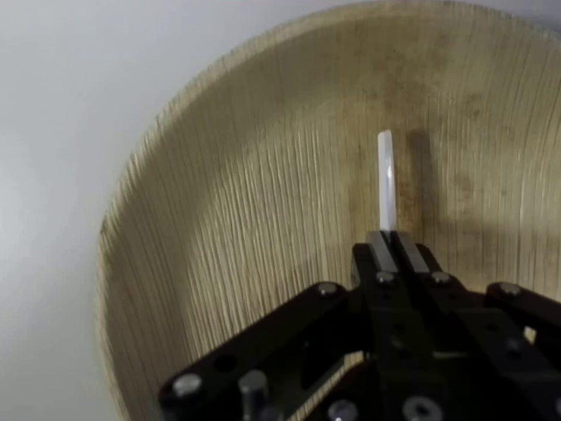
Given 70 mm, is the white spoon at pixel (387, 180) nearer the camera than that?
[a] No
[b] Yes
[a]
Checking: how far is the spot at pixel (478, 188) from the white spoon at pixel (387, 180)?
[a] 89 mm
[b] 45 mm
[c] 176 mm
[d] 350 mm
[b]
How much further from the lens than the spot at pixel (284, 317) is the spot at pixel (174, 67)?
[a] 240 mm
[b] 142 mm
[c] 84 mm
[c]
